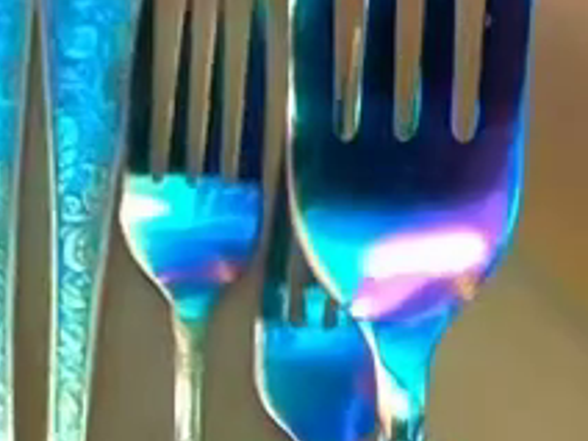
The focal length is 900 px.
Determine whether the point at [569, 120] or the point at [478, 176] is closer to the camera.
a) the point at [478, 176]
b) the point at [569, 120]
a
distance the point at [323, 400] and the point at [569, 120]
a) 0.142 m
b) 0.092 m
c) 0.060 m
d) 0.219 m
c
is the camera less than 0.06 m away from the point at [459, 117]
a) Yes
b) No
b
